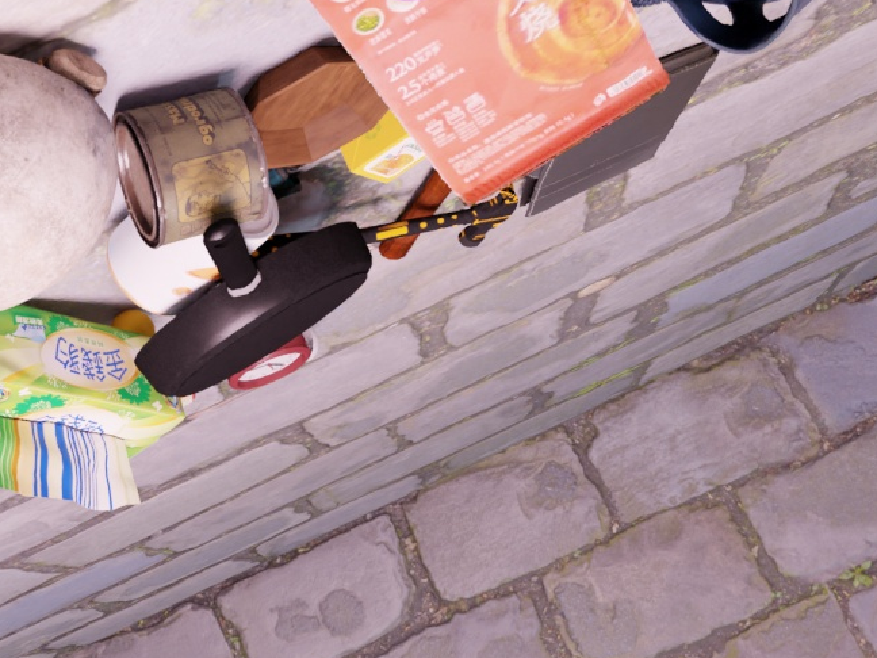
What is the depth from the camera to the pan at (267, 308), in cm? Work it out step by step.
Edge pixels: (135, 361), (356, 225)
Actual size parallel to the image plane: about 18.7 cm
Size in pixels = sqrt((356 - 135)^2 + (361 - 225)^2) = 259 px
Focal length: about 1240 px
Depth = focal length * actual size / size in pixels = 1240 * 18.7 / 259 = 89.5 cm
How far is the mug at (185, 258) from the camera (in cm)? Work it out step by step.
Edge pixels: (107, 262), (277, 228)
Actual size parallel to the image plane: about 12.5 cm
Size in pixels = sqrt((277 - 107)^2 + (262 - 228)^2) = 173 px
Depth = focal length * actual size / size in pixels = 1240 * 12.5 / 173 = 89.6 cm
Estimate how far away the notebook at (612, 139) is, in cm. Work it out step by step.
Edge pixels: (527, 216), (715, 50)
Actual size parallel to the image plane: about 23.7 cm
Size in pixels = sqrt((715 - 527)^2 + (216 - 50)^2) = 251 px
Depth = focal length * actual size / size in pixels = 1240 * 23.7 / 251 = 117.1 cm
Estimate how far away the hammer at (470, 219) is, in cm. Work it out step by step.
Edge pixels: (215, 262), (517, 198)
Actual size parallel to the image plane: about 26.5 cm
Size in pixels = sqrt((517 - 215)^2 + (262 - 198)^2) = 309 px
Depth = focal length * actual size / size in pixels = 1240 * 26.5 / 309 = 106.3 cm
